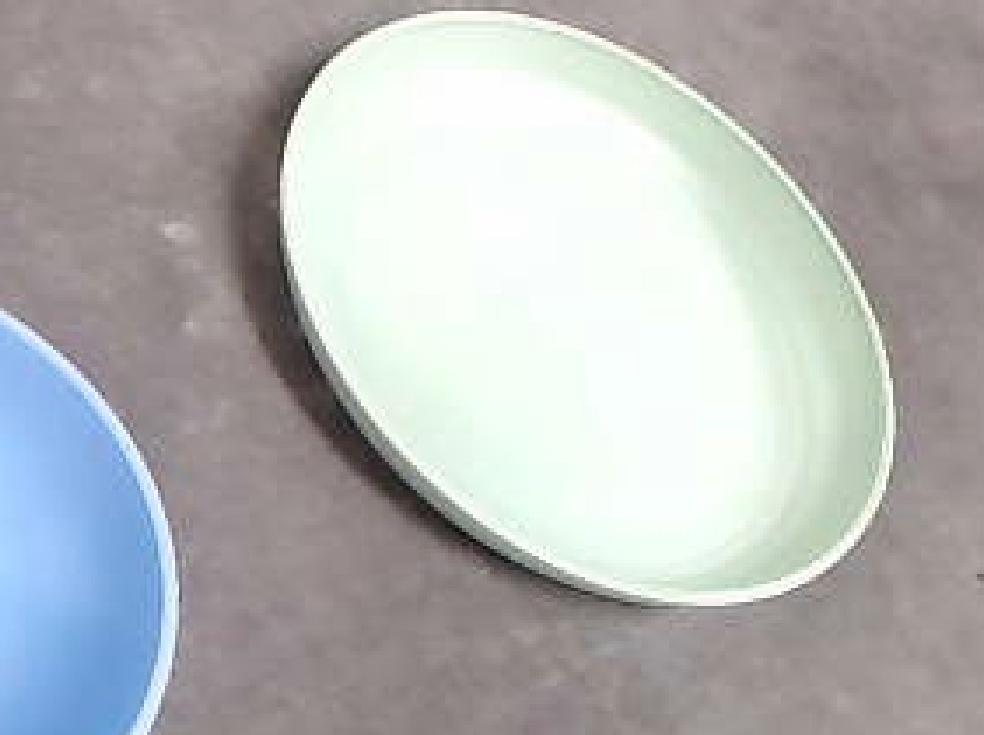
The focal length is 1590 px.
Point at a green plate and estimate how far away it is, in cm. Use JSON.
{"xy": [590, 316], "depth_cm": 47.6}
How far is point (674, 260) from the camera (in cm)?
50.2
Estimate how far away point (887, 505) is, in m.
0.499
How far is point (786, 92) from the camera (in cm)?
58.2
